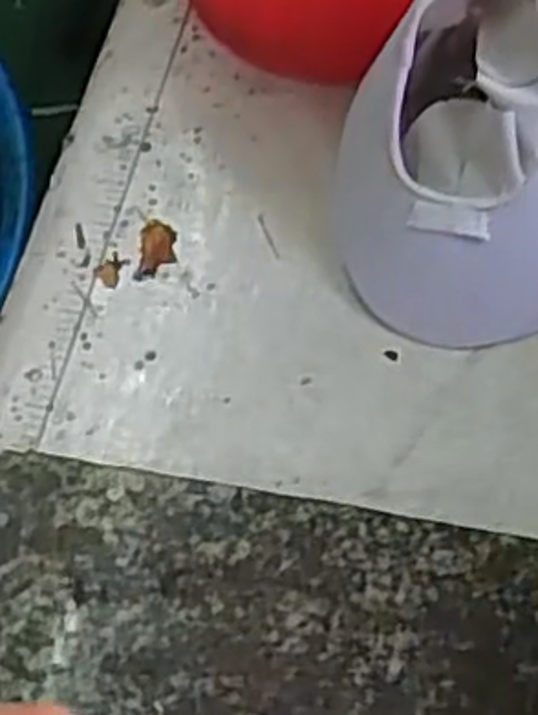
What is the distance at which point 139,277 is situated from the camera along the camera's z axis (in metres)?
0.534

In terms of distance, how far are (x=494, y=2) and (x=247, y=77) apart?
0.134 metres

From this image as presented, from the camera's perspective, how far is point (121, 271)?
535 mm

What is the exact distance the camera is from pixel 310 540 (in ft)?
1.467

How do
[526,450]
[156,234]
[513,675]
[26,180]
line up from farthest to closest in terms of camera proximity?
[26,180]
[156,234]
[526,450]
[513,675]

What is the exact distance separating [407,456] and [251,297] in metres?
0.105

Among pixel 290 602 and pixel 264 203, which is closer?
pixel 290 602

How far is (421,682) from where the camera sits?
41.9cm

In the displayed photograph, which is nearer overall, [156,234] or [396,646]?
[396,646]

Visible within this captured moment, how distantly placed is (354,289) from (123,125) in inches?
5.98

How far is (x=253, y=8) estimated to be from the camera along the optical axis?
0.553 metres

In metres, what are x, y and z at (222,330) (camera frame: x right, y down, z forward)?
(-0.021, -0.012, 0.518)

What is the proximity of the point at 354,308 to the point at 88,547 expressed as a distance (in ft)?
0.530

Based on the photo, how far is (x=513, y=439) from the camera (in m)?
0.485

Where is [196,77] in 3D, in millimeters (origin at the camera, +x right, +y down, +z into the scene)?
(-37, -144, 592)

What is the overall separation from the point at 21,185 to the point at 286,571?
15.55 inches

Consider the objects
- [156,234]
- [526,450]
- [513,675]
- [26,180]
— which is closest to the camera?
[513,675]

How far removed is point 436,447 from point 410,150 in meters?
0.134

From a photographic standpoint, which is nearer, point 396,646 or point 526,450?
point 396,646

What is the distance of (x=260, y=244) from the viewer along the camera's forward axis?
0.541 meters

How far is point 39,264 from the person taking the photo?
0.540 metres

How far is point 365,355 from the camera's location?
50.6 centimetres

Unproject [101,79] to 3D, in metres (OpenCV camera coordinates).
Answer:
(-0.086, -0.143, 0.592)
